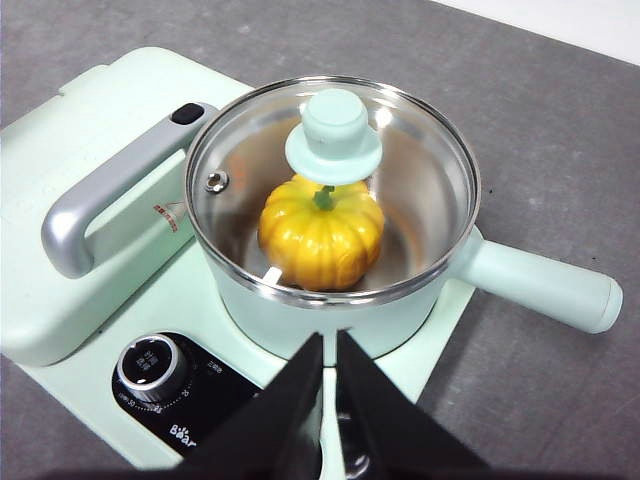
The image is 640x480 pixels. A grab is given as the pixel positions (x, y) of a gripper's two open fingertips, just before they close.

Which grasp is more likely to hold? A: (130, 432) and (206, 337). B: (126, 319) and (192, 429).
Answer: B

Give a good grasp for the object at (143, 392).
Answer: [[113, 336], [203, 408]]

